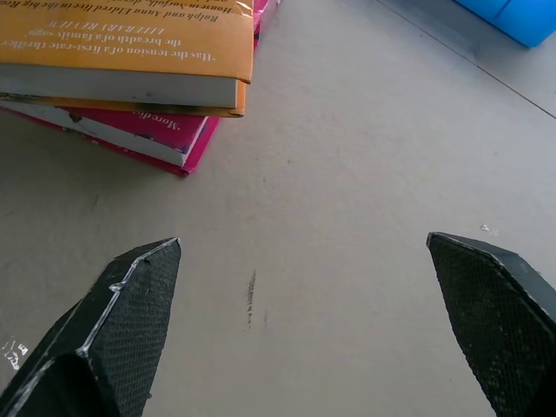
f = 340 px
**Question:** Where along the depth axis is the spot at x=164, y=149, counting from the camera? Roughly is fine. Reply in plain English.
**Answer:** Its depth is about 0.18 meters.

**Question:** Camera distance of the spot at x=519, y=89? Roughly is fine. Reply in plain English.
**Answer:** Maybe 0.30 meters.

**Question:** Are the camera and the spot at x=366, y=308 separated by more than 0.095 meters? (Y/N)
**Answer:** Y

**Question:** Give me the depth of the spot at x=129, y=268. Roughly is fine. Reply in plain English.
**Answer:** Depth: 0.07 meters.

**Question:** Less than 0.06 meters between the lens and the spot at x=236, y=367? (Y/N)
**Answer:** N

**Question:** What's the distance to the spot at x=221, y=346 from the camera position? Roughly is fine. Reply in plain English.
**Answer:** Maybe 0.16 meters.

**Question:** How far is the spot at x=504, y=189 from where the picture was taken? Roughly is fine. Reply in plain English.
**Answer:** I'd say 0.24 meters.

